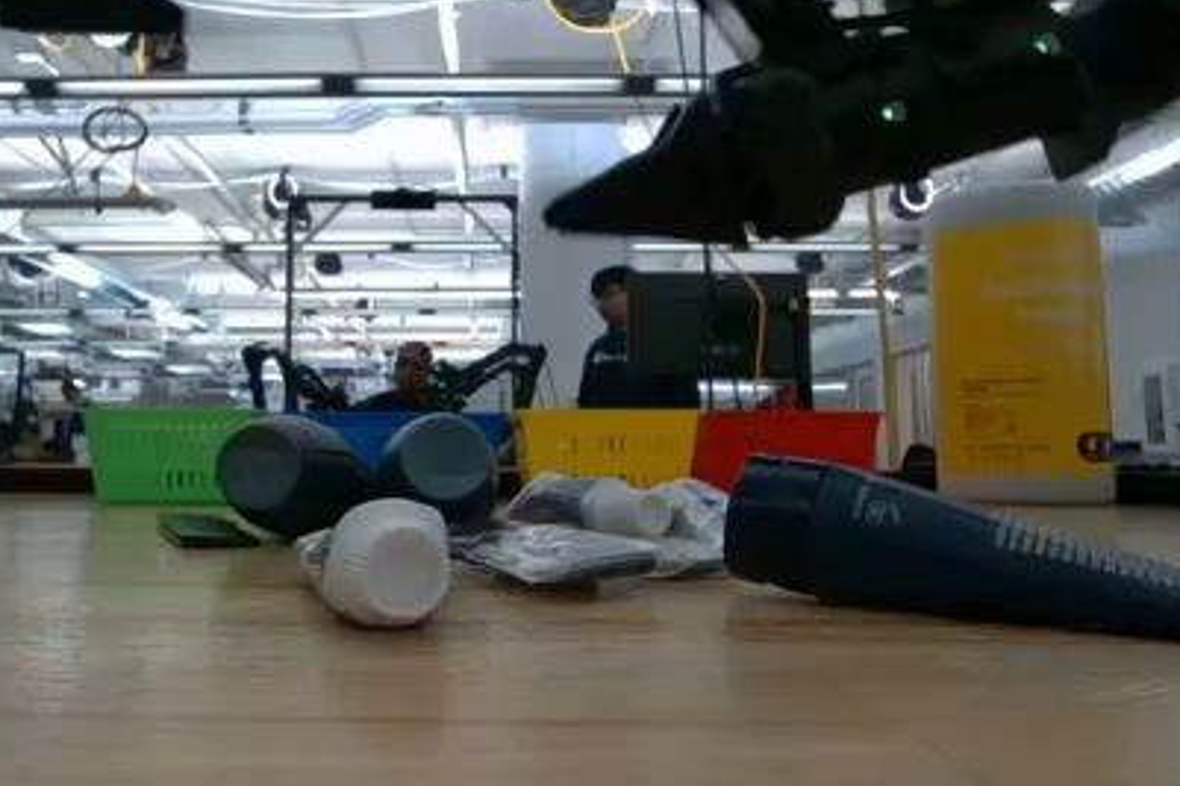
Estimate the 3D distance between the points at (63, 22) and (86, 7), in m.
0.012
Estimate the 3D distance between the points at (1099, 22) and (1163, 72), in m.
0.031
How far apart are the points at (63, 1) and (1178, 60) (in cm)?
43.7
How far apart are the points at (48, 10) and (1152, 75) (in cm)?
43.5
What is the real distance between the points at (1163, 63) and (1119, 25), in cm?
2.1
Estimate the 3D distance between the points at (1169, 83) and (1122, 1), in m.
0.036
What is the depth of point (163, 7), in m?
0.424
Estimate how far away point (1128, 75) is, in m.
0.364
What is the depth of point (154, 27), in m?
0.425
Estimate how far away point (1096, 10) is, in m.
0.370
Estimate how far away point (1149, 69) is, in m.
0.355
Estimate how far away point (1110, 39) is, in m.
0.363
